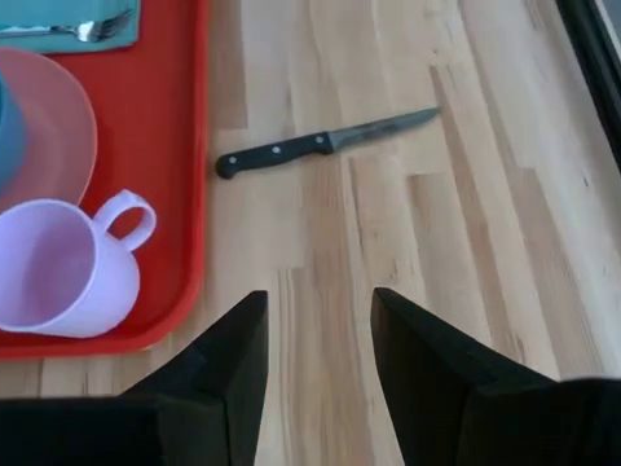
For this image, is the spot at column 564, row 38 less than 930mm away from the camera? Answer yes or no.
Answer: Yes
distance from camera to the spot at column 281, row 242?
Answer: 354mm
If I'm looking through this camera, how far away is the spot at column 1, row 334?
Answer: 316mm
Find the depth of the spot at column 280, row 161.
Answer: 372mm
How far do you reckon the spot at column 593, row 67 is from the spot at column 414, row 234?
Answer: 238mm
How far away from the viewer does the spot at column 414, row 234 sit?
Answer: 359mm
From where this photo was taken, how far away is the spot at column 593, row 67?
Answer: 409mm
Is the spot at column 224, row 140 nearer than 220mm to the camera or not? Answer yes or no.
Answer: No
